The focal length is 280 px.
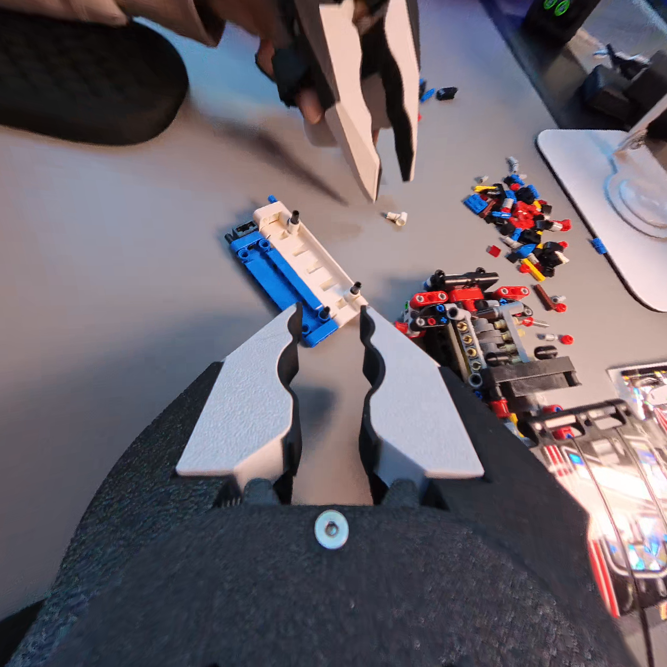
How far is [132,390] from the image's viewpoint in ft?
0.501

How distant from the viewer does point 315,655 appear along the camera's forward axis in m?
0.037

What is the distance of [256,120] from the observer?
240 mm

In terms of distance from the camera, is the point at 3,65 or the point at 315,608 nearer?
the point at 315,608

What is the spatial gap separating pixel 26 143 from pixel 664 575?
0.406 metres

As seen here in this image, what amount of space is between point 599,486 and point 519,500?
8.7 centimetres

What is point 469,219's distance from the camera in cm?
24.8

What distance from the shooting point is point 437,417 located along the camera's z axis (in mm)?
75

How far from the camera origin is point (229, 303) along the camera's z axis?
18.0 centimetres

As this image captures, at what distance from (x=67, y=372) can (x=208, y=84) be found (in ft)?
0.844

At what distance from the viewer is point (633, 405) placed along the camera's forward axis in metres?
0.205

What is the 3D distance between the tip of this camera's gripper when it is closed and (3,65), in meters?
0.277

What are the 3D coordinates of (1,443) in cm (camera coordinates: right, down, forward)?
(-15.9, 5.3, 13.4)

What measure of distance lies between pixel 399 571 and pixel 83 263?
0.223 meters

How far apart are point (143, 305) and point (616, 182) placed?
454mm

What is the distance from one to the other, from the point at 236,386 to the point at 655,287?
369 mm

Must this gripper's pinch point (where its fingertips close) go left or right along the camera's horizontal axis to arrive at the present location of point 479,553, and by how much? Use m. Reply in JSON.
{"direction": "right", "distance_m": 0.024}

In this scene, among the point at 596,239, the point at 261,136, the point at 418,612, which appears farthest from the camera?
the point at 596,239

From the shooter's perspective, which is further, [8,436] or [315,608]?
[8,436]

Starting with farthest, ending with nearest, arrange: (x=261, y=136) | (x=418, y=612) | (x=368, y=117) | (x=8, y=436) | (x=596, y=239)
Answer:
1. (x=596, y=239)
2. (x=261, y=136)
3. (x=368, y=117)
4. (x=8, y=436)
5. (x=418, y=612)

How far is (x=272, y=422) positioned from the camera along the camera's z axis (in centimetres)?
7.3

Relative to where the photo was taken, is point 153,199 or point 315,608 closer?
point 315,608

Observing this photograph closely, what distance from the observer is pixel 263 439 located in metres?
0.069

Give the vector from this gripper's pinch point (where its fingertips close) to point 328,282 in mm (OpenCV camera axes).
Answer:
(-4, -21, 41)

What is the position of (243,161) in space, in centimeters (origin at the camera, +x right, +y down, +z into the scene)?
(-7.1, -13.7, 22.2)

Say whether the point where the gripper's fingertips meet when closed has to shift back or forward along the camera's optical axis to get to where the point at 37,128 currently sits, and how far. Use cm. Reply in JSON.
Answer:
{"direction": "forward", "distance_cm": 4.0}

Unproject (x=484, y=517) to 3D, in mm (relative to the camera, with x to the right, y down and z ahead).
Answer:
(30, 36, 55)
